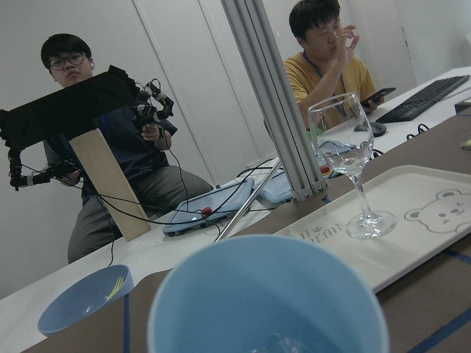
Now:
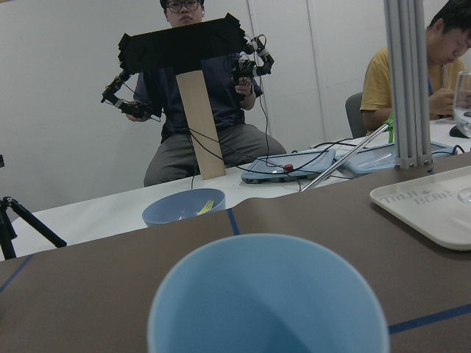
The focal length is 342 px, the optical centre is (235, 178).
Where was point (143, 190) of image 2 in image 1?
[63, 270]
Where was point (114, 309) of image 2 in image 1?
out of view
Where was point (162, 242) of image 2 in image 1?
out of view
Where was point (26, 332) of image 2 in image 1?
out of view
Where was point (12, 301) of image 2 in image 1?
out of view
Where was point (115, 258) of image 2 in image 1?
out of view
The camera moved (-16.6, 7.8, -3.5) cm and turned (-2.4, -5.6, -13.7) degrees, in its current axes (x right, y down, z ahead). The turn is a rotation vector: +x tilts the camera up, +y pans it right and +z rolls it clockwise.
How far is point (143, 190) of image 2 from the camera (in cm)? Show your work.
In image 1: (63, 270)
Lens distortion: small
Without the rotation = (63, 270) rotated by (2.4, 5.6, 13.7) degrees = (90, 214)
Shift in x = 90 - 143 = -53 px
Pixels from centre = 90 - 235 = -145 px
Depth = (focal length * move right - pixels from centre * move ahead) / shift = (342 * (-16.6) - (-145) * (-3.5)) / (-53) = (-5677.2 - 507.5) / (-53) = -6184.7 / (-53) = 116.7 cm
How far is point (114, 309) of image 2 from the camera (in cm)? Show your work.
In image 1: out of view, so can't triangulate
Depth by eye ≈ 41.6 cm
